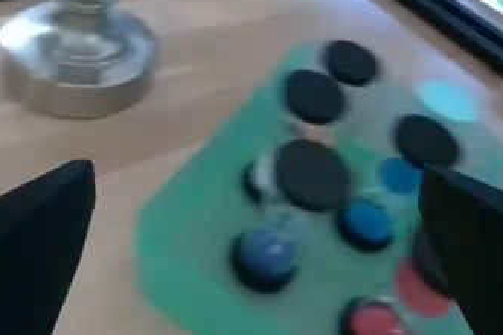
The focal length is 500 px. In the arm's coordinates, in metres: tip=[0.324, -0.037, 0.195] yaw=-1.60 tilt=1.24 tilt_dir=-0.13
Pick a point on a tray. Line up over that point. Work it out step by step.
Tray: at (192, 238)
Spot straight below the gripper: below the image
Gap right in the image ≈ 0.035 m
Gap up in the image ≈ 0.126 m
Image right, in the arm's axes = (cos(yaw), sin(yaw)) = (cos(-1.60), sin(-1.60)) = (-0.029, -1.000)
Image up, in the arm's axes = (-sin(yaw), cos(yaw)) = (1.000, -0.029)
Move = gap right × image right + gap up × image up = 0.035 × (-0.029, -1.000) + 0.126 × (1.000, -0.029) = (0.125, -0.039) m
Target = tip + move = (0.324, -0.037) + (0.125, -0.039) = (0.449, -0.076) m
Length of the move = √(0.125² + (-0.039)²) = 0.131 m
Lined up before moving (within 0.02 m)? 0.131 ≥ 0.02, so no
